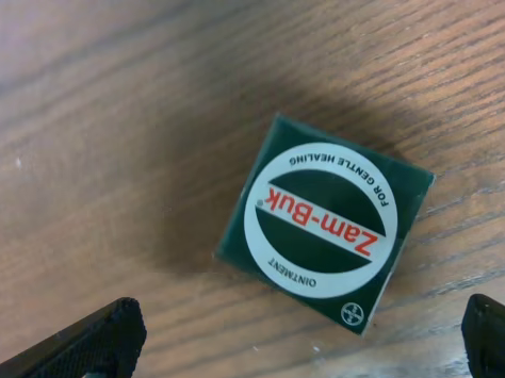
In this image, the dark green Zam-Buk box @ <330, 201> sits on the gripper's right.
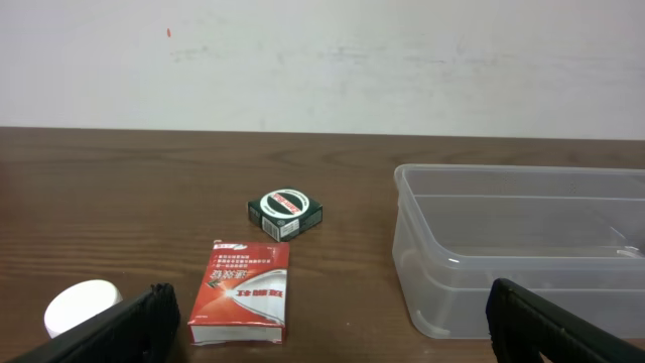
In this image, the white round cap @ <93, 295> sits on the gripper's left.
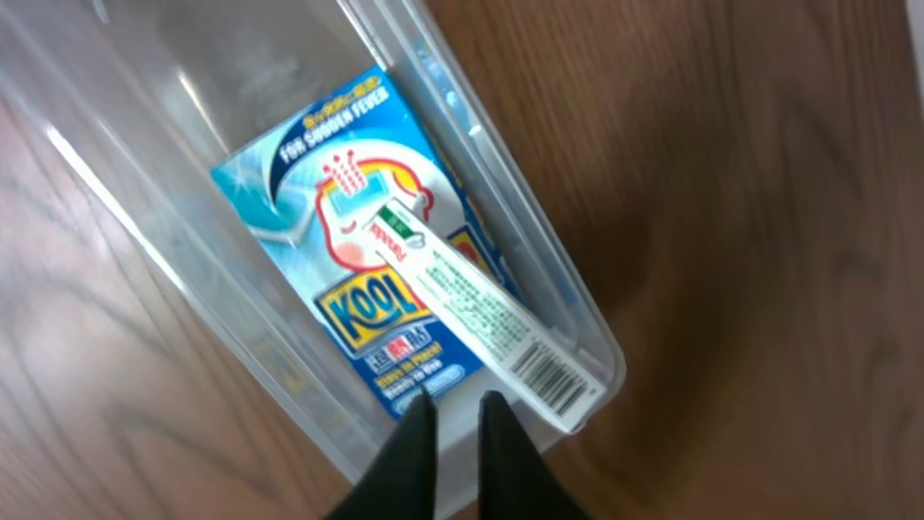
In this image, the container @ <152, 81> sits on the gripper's left.
